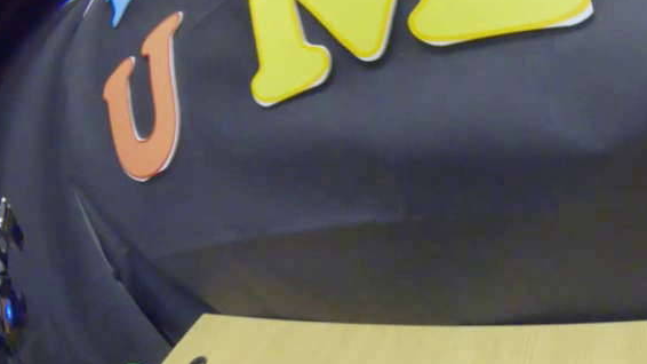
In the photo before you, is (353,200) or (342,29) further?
(353,200)

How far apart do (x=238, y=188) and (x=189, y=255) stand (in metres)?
0.240

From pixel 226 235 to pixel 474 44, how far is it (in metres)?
0.433

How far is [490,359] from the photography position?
317mm

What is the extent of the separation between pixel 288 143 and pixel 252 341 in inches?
15.28

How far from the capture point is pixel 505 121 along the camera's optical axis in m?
0.272

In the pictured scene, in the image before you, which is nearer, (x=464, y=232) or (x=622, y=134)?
(x=622, y=134)

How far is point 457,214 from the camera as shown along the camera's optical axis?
0.328 m

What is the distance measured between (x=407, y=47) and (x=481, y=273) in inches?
10.51

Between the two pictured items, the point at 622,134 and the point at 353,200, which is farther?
the point at 353,200

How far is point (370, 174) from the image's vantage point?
364 millimetres

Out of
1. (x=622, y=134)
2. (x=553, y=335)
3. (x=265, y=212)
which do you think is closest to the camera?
(x=622, y=134)

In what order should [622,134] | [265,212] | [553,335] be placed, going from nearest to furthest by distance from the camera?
[622,134], [553,335], [265,212]

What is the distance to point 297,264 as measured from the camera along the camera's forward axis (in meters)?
0.488

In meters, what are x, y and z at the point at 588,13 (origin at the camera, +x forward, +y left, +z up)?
(0.206, -0.171, 0.167)

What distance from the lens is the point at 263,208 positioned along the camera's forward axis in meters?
0.474

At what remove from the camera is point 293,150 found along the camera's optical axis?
0.413 m

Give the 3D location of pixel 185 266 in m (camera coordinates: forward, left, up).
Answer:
(0.671, 0.280, -0.154)

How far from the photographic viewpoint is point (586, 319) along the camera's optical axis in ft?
0.977

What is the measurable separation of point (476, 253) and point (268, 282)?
1.105 feet

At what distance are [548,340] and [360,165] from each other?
294mm

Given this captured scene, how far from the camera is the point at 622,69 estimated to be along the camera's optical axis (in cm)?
20.2

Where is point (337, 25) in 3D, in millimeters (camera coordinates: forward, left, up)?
(338, 5, 174)
